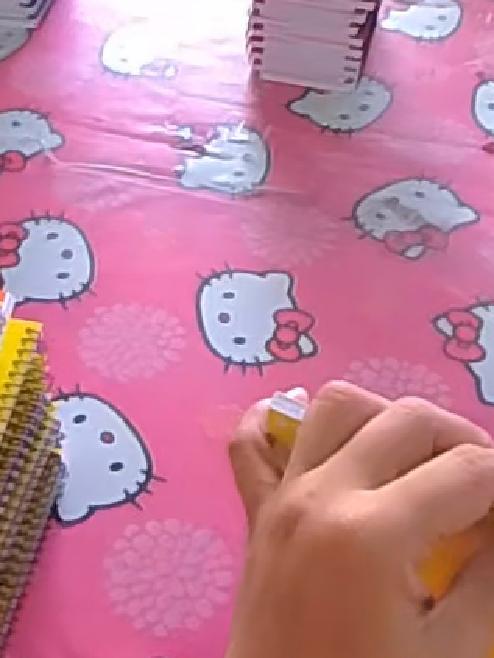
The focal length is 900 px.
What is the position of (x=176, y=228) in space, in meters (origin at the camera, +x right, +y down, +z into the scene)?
(-0.051, -0.073, 0.645)

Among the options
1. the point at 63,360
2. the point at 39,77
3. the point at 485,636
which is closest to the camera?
the point at 485,636

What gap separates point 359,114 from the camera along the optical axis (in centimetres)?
73.0

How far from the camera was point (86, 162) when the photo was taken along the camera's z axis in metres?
0.688

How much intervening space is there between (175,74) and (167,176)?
129 mm

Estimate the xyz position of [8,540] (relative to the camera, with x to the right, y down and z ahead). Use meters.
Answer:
(-0.115, 0.101, 0.435)

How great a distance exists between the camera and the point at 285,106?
733mm

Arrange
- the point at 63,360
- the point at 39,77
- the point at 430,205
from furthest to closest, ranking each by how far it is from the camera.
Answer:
the point at 39,77 > the point at 430,205 > the point at 63,360

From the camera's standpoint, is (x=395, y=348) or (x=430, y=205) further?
(x=430, y=205)

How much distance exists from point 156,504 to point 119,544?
0.032 meters

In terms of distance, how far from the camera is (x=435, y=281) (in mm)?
625

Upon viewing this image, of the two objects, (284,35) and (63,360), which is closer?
(63,360)

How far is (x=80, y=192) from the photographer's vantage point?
666 millimetres

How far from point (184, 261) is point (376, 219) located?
0.145m

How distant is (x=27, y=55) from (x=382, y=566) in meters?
0.648

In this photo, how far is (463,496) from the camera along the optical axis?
252 millimetres

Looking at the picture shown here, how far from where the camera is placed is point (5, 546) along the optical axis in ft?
1.418

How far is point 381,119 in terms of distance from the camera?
0.725 meters

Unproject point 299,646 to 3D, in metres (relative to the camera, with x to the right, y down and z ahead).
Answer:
(0.014, 0.084, 0.243)

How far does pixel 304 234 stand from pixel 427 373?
140 millimetres

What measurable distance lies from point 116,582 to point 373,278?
0.888 feet

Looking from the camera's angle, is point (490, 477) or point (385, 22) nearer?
point (490, 477)

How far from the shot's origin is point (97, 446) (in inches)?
21.03
